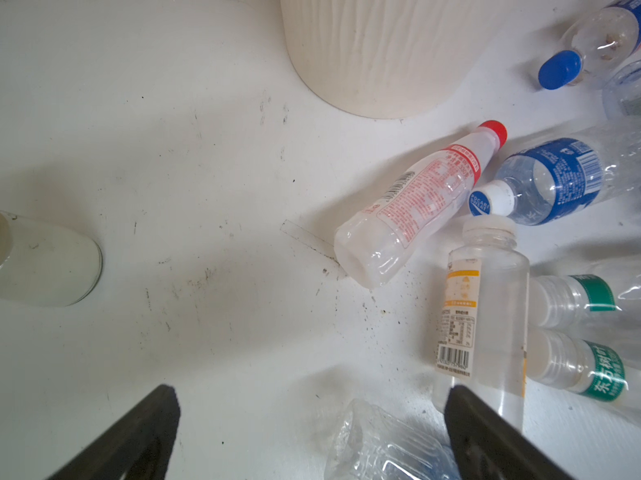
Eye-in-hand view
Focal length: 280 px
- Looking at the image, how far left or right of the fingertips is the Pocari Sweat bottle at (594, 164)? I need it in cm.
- 22.5cm to the right
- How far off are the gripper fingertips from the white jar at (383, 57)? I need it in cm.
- approximately 24.4cm
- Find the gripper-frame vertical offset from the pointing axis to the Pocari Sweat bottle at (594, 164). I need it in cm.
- 4.4cm up
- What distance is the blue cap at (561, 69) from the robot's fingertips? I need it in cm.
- approximately 38.1cm
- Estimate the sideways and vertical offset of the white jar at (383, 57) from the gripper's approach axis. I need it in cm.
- 6.2cm to the right, then 11.7cm up
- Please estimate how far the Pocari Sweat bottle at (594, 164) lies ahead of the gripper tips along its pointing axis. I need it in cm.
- approximately 15.7cm
